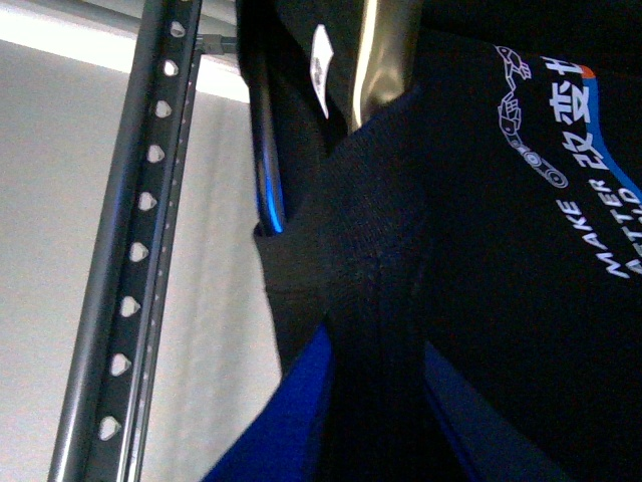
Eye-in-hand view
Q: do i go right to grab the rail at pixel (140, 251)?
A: no
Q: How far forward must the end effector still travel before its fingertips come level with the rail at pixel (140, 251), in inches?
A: 10.7 inches
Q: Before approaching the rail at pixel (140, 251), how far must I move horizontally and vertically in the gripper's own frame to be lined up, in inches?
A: left by 7.6 inches / down by 5.6 inches
